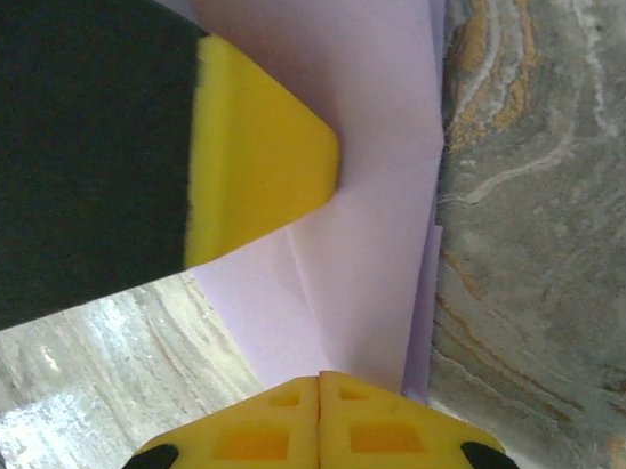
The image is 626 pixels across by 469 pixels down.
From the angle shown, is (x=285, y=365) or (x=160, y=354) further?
(x=160, y=354)

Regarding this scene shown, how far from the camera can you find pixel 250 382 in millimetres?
132

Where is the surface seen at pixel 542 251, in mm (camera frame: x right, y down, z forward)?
(41, 3, 79)

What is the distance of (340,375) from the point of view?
88 mm

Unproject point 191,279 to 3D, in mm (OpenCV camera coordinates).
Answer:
(-37, 14, 136)

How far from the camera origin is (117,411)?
18.3cm

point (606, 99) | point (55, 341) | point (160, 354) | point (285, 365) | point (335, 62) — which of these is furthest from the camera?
point (55, 341)

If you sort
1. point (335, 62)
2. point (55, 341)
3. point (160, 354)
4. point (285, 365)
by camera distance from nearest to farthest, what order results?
point (335, 62) → point (285, 365) → point (160, 354) → point (55, 341)

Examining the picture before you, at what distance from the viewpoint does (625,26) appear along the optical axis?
0.065m

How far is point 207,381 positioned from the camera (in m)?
0.143

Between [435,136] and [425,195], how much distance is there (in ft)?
0.038

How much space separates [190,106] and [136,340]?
122 mm

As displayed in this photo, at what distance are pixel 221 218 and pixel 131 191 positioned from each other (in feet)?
0.045

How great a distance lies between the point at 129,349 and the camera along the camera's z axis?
6.53 inches

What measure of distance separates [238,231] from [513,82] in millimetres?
53

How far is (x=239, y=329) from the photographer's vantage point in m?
0.128

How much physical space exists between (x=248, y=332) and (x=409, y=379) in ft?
0.158

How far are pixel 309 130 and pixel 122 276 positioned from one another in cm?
4.2

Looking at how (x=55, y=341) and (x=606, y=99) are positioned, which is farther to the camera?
(x=55, y=341)

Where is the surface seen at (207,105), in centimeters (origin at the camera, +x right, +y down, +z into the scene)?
(-1.5, -1.9, 6.5)

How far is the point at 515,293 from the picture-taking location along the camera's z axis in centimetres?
8.3

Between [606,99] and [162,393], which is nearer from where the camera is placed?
[606,99]

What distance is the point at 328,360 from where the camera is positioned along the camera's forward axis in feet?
0.365
